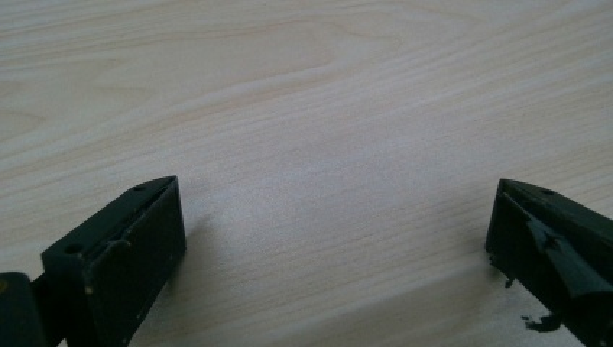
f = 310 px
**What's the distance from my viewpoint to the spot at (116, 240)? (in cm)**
Depth: 6.2 centimetres.

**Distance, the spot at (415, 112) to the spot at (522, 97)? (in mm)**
Best guess: 45 millimetres.

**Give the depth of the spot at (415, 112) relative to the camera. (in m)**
Depth: 0.123 metres.

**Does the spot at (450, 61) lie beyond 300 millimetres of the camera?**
nope

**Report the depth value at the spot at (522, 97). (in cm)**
Its depth is about 12.6 centimetres.

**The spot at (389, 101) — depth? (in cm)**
That's 12.5 centimetres.

